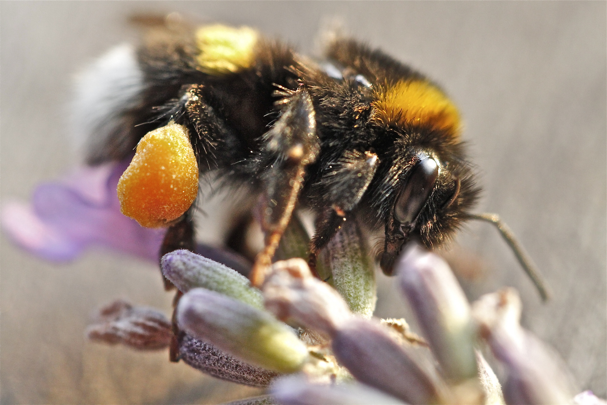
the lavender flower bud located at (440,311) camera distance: 3.0 cm.
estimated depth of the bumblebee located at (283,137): 3.4 cm.
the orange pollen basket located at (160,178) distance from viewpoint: 3.4 cm.
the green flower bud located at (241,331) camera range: 3.0 cm.
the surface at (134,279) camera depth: 4.8 cm.
